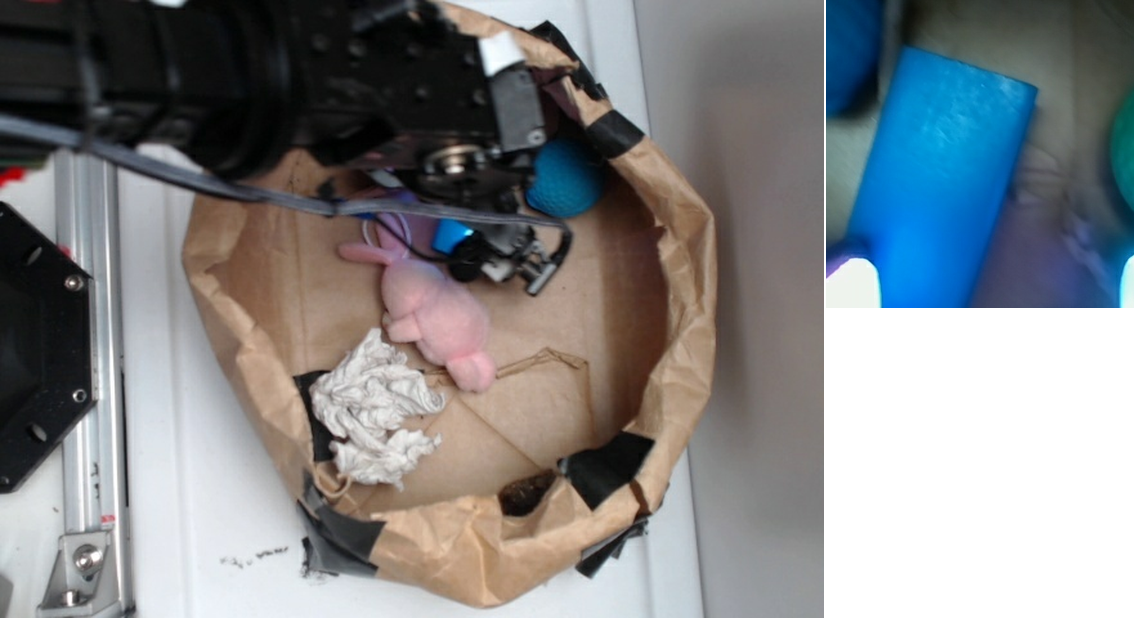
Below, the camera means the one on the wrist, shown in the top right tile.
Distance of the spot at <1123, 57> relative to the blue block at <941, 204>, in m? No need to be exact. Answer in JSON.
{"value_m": 0.08}
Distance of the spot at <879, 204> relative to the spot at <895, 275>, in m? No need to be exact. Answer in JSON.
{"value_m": 0.02}
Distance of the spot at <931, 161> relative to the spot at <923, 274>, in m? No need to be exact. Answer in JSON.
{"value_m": 0.03}
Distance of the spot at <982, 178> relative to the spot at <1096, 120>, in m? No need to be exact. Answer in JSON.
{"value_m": 0.05}
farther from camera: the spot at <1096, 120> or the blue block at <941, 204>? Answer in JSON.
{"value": "spot at <1096, 120>"}
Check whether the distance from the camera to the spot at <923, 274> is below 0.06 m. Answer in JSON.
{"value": false}
